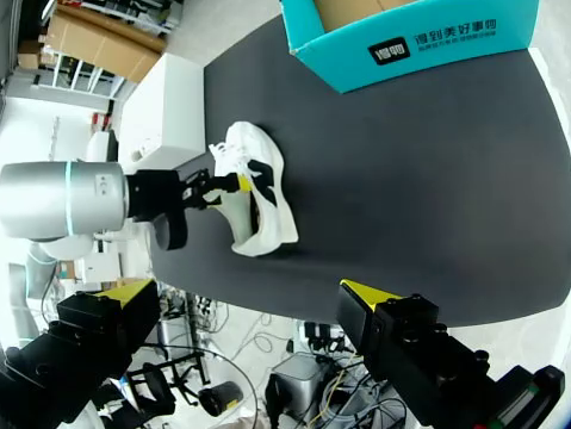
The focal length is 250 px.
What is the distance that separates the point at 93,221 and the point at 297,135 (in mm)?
386

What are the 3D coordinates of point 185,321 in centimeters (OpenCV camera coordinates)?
(-82.4, 93.4, 190.7)

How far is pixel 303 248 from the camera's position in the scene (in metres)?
0.47

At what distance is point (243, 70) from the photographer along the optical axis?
0.57m

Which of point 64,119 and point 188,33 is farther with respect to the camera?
point 64,119

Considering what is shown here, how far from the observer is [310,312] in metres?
0.46

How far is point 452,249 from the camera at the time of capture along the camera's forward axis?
316 mm

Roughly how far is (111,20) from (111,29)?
12.6 cm

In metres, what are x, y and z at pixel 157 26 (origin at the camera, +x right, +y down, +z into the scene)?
(-1.659, -2.568, 2.406)

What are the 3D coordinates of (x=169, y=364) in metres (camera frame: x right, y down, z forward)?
(-0.884, 1.251, 1.639)

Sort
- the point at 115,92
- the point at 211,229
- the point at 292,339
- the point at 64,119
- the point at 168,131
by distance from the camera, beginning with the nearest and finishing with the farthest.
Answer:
the point at 168,131
the point at 211,229
the point at 292,339
the point at 64,119
the point at 115,92

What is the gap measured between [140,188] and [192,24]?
3094 millimetres

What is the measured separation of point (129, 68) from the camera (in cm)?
272.6

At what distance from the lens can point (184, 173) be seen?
72.1 centimetres

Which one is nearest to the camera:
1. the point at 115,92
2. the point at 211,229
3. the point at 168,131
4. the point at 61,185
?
the point at 61,185

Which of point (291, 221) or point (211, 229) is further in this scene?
point (211, 229)

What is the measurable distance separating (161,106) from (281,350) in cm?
148.8

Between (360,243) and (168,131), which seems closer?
(360,243)

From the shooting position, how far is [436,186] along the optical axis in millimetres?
330

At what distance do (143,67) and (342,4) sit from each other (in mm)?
3669

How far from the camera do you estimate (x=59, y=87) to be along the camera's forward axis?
9.639ft

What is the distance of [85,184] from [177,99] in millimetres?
457

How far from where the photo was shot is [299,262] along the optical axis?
0.48 metres
